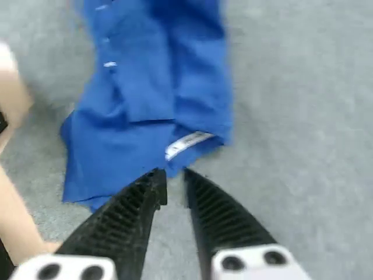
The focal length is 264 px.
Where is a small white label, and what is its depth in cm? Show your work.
Position in the image: (189, 143)
Endpoints: (165, 154), (205, 133)
Size in the image = √((205 - 165)² + (154 - 133)²) = 45 px
True size ≈ 4.9 cm
Depth = focal length · true size / size in the image = 264 · 4.9 / 45 = 28.7 cm
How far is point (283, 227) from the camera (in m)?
0.31
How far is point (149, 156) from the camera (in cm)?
28.0
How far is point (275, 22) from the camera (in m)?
0.29
